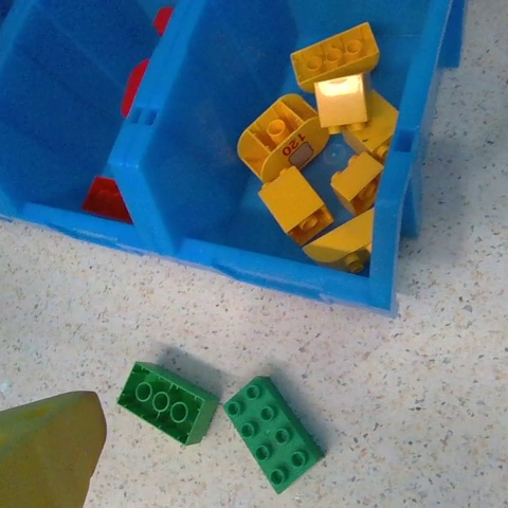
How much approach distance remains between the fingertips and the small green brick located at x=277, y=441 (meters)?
0.104 m.
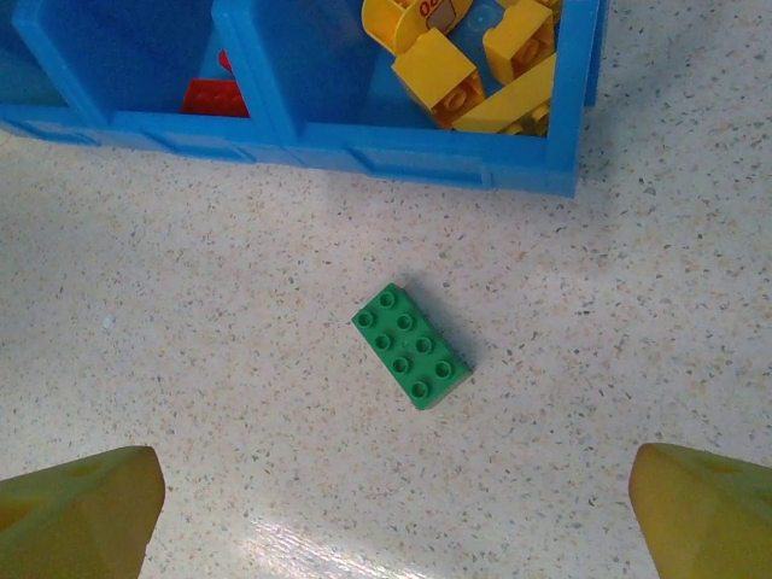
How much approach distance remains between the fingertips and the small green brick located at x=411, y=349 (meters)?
0.142 m.
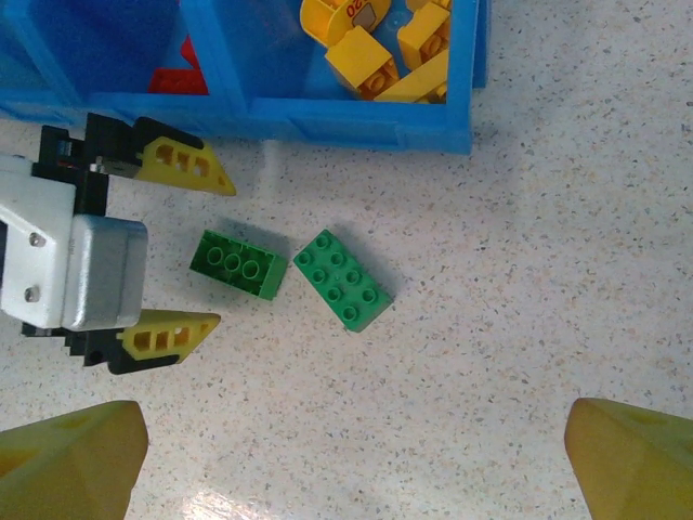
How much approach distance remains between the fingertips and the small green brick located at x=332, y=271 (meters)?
0.176 m.
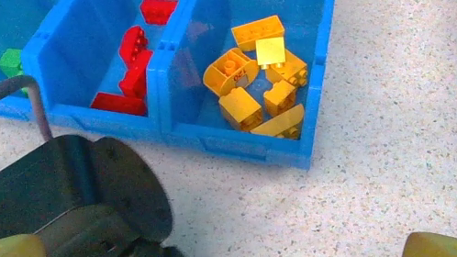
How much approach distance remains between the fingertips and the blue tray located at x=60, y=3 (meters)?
0.374 m.
